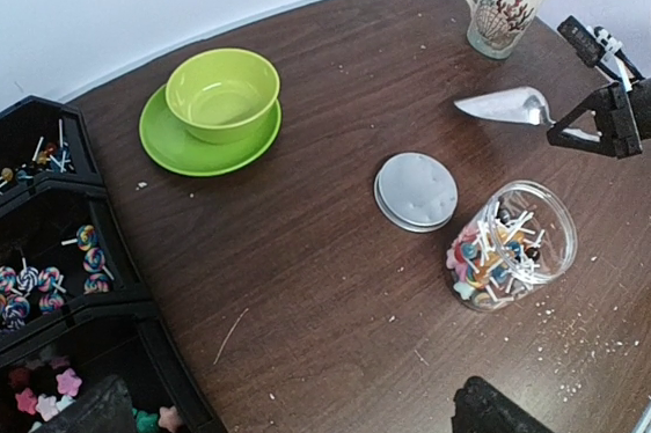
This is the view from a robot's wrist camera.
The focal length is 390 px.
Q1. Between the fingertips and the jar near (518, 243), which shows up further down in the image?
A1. the fingertips

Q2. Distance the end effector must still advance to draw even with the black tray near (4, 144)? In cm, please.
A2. 27.3 cm

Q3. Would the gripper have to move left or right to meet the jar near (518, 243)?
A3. right

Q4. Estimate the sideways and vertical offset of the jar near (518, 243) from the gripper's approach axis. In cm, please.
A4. right 19.6 cm, down 7.0 cm

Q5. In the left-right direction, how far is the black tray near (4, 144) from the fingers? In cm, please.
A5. left 31.6 cm

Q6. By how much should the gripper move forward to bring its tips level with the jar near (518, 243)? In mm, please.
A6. 198 mm

